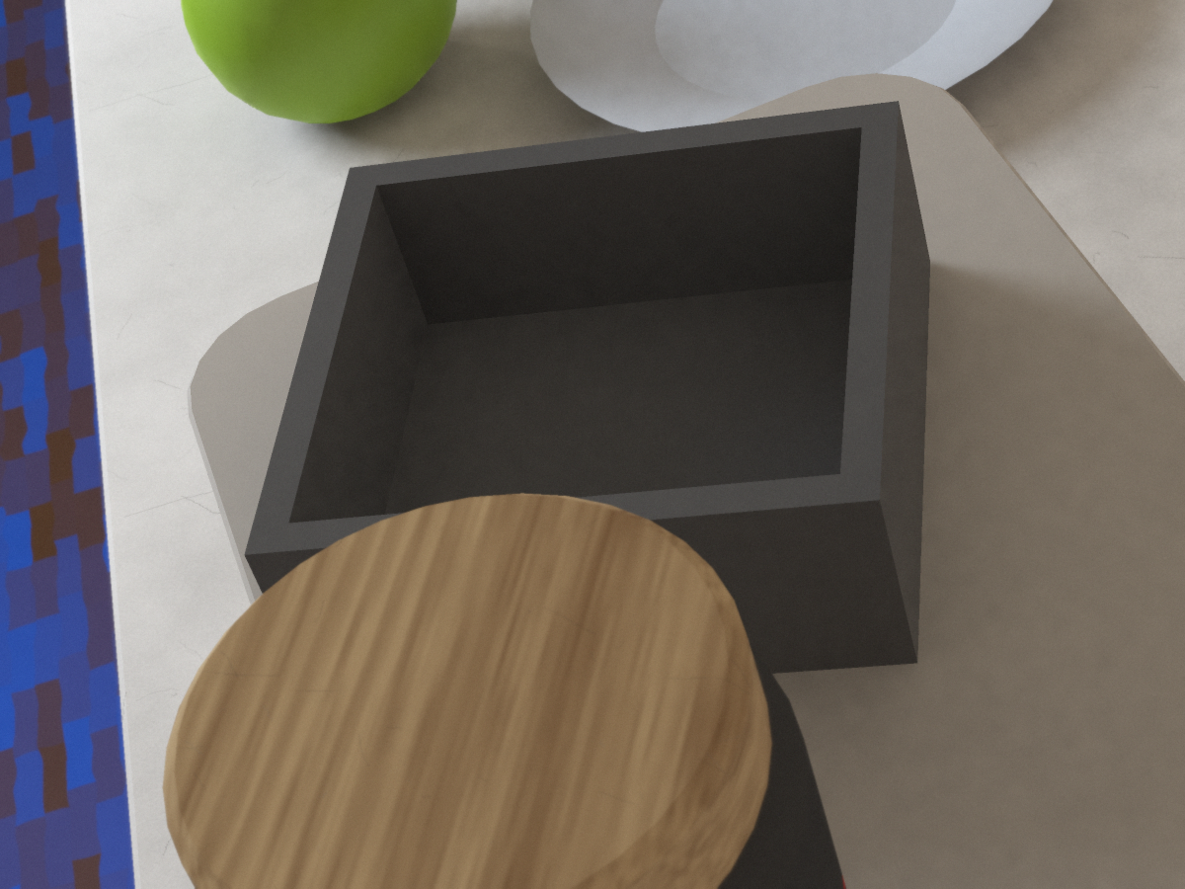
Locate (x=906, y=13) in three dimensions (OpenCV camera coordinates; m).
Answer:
(0.093, -0.128, 0.802)

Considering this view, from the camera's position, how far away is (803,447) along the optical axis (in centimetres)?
45.4

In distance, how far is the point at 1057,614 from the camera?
41.9 cm

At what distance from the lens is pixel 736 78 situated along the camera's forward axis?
798 millimetres

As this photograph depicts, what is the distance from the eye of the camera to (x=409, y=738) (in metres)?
0.280

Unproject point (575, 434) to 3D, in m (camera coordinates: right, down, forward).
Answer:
(-0.003, -0.002, 0.470)

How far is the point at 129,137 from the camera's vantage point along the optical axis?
0.859m

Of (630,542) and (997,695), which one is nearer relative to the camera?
(630,542)

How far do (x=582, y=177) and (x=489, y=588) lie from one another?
0.190m

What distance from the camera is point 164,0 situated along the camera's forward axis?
913mm

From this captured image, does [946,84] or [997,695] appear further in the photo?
[946,84]

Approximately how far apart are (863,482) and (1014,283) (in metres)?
0.092

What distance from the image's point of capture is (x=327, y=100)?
2.636 feet

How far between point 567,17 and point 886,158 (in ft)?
1.268

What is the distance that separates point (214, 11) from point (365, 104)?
0.173 feet

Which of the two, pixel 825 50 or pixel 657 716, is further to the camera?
pixel 825 50

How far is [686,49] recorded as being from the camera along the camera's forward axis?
32.07 inches
